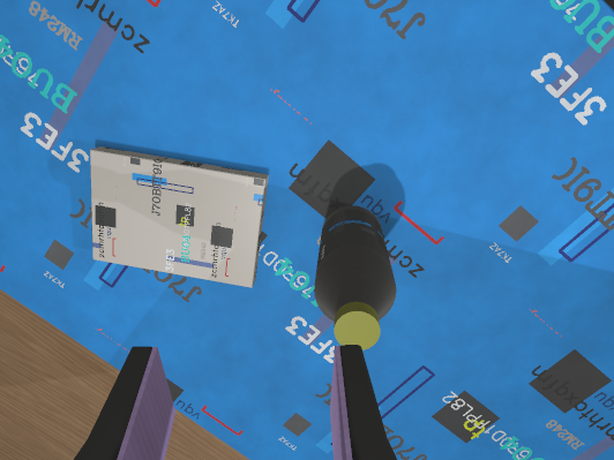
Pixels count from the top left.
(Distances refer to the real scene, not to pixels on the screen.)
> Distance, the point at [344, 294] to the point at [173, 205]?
0.23 m.
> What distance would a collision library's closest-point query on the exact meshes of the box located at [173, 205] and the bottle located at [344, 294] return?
0.06 m.
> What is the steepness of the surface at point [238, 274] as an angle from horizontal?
0 degrees.
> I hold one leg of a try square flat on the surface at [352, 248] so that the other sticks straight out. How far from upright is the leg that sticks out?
89 degrees.
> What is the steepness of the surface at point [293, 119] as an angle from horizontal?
0 degrees.
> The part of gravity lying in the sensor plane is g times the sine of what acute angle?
19 degrees.
